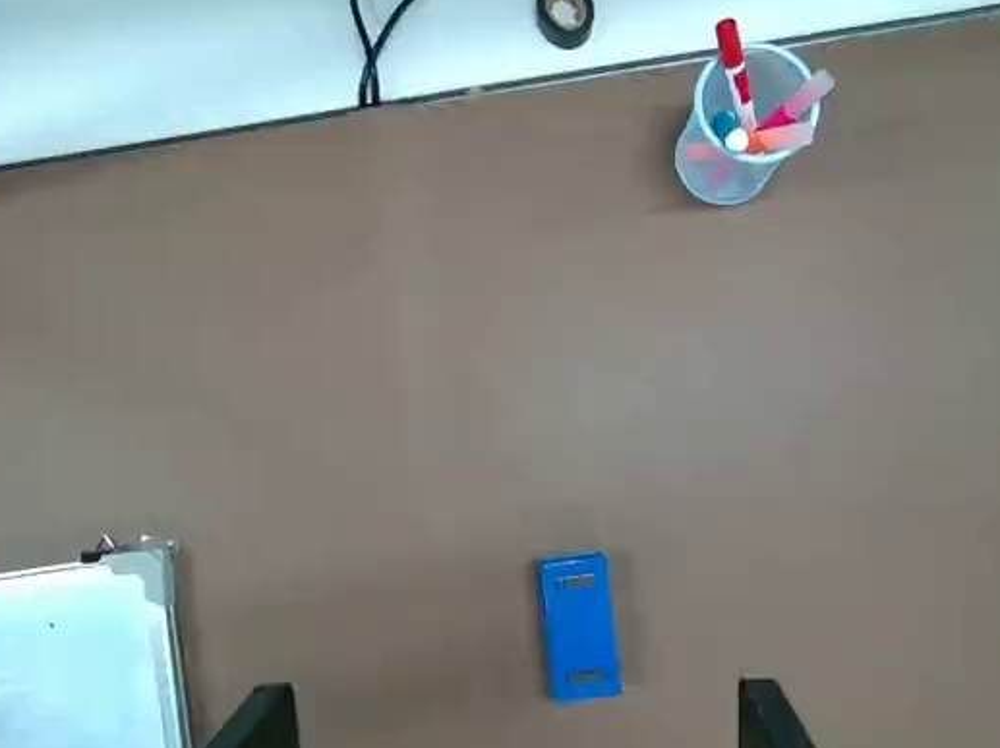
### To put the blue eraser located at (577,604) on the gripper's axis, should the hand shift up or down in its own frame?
Go down.

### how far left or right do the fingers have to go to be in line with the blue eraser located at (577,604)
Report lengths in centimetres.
Something like 1.6 centimetres right.

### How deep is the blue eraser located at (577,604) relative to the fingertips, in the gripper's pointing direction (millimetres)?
401 millimetres along the approach axis.

